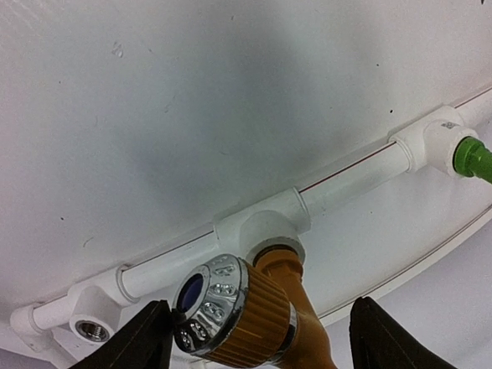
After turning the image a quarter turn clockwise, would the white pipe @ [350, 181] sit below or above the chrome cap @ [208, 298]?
Below.
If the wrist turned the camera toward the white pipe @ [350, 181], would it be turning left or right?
Right.
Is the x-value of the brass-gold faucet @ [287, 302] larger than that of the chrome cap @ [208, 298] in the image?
Yes.
